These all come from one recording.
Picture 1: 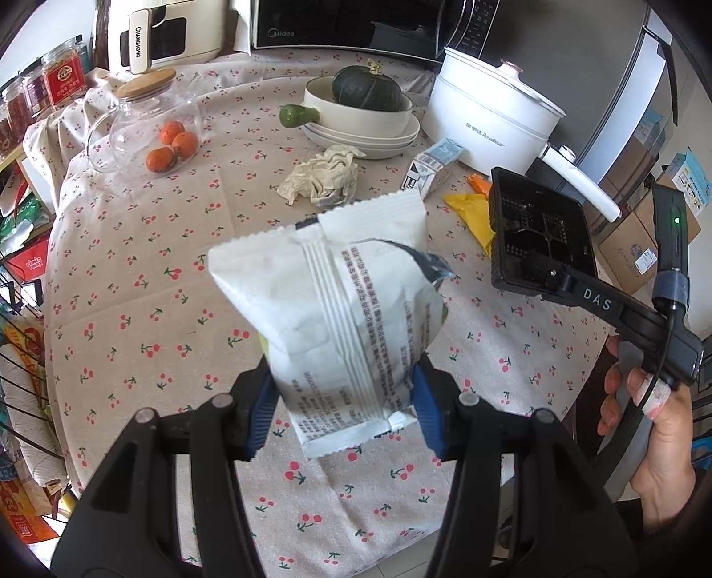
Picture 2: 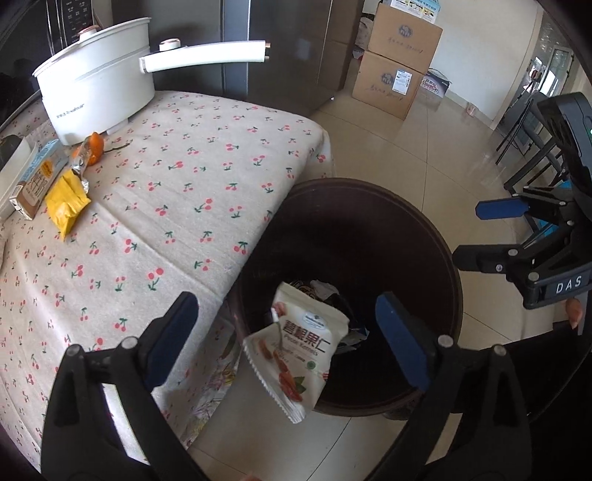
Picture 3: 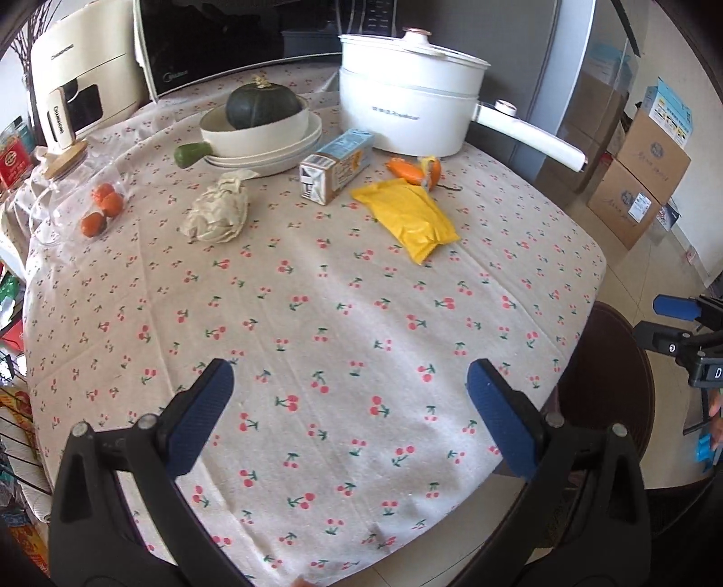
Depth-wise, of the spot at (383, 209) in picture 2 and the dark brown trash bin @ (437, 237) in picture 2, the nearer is the dark brown trash bin @ (437, 237) in picture 2.
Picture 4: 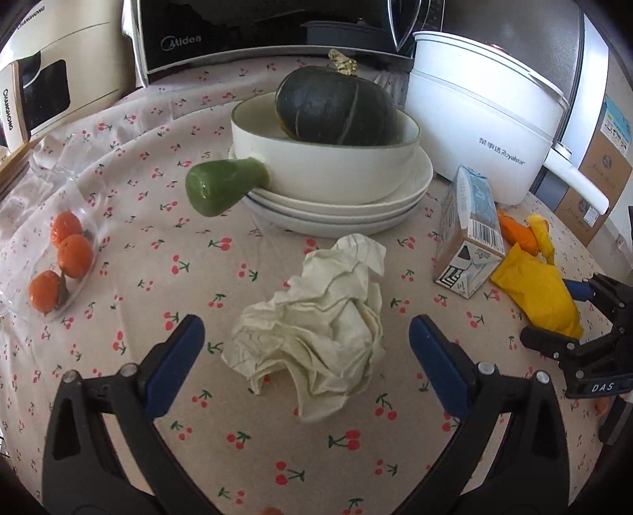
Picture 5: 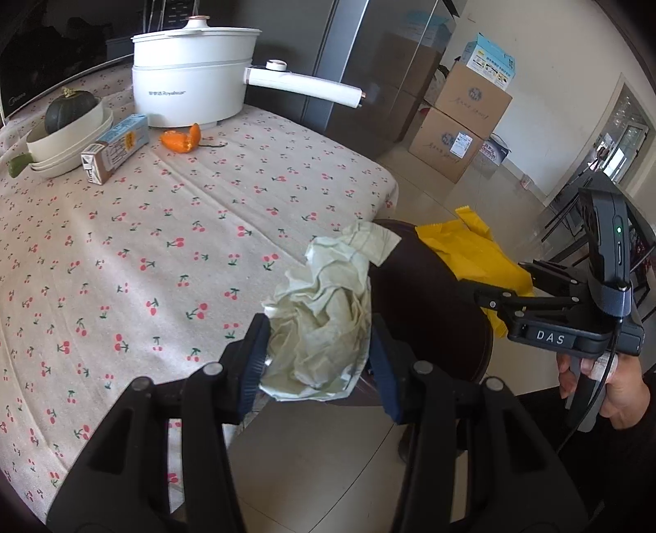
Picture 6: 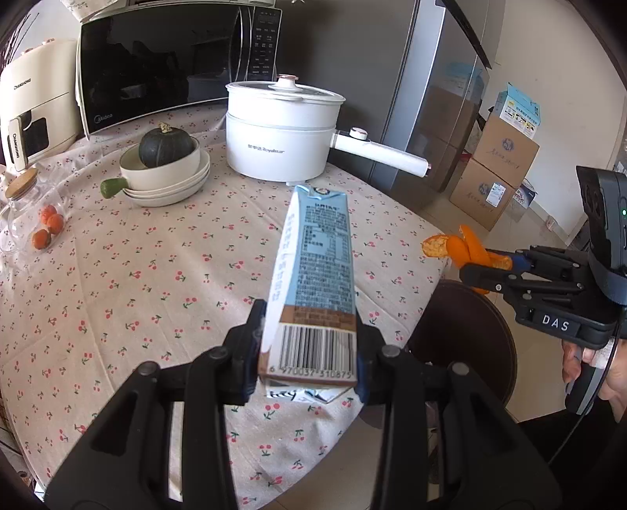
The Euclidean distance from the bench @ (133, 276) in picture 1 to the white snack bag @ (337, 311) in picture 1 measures 23.1 centimeters.
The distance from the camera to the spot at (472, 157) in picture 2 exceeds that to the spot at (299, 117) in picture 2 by 67.8 centimeters.
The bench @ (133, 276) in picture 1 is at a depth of 20.1 centimeters.
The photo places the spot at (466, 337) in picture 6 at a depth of 38.5 centimeters.
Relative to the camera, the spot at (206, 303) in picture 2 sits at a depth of 14.3 centimeters.
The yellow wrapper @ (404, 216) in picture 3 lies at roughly 26.5 centimeters from the camera.
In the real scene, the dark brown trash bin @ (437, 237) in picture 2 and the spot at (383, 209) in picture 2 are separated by 8.1 centimeters, point to point.
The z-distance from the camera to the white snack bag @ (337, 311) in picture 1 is 8.1 centimeters.
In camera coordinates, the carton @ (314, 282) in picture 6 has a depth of 9.7 centimeters.
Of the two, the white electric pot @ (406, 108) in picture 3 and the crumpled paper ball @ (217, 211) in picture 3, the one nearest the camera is the crumpled paper ball.
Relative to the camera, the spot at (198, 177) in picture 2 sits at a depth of 21.0 centimeters.
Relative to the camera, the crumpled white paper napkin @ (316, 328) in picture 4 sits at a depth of 9.9 centimeters.
